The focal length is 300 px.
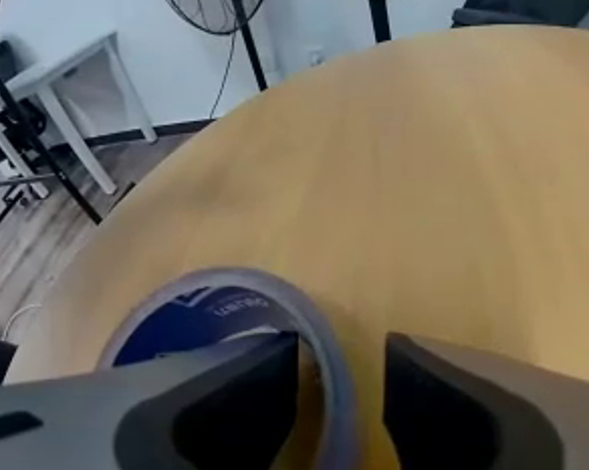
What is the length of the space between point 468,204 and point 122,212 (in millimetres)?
250

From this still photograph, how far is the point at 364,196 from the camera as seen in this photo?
0.601ft

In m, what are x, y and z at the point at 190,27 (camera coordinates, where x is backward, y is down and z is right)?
(-1.281, -1.004, -0.547)

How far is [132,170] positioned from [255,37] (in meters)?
1.125

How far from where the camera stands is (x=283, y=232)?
0.182 metres

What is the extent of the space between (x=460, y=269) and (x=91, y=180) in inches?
90.13

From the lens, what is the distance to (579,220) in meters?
0.129

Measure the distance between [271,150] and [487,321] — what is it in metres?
0.191

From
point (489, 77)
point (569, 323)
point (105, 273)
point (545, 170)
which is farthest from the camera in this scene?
point (489, 77)

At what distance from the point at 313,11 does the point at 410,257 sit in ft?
4.443

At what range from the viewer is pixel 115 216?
0.231m

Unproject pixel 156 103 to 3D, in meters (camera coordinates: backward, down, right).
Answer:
(-1.719, -0.781, -0.874)

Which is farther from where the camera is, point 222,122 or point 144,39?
point 144,39

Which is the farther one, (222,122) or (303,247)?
(222,122)

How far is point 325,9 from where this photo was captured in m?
1.074

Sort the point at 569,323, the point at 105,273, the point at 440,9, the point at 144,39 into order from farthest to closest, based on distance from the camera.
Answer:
the point at 144,39
the point at 440,9
the point at 105,273
the point at 569,323

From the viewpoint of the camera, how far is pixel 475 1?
2.360 ft

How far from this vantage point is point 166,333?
0.404ft

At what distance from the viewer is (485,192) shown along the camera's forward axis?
160 millimetres

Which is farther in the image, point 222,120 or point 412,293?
point 222,120

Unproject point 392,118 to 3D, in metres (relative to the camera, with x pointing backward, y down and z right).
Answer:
(-0.229, -0.096, 0.080)

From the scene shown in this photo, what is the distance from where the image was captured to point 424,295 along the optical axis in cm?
13.6

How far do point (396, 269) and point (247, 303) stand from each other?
0.243 ft
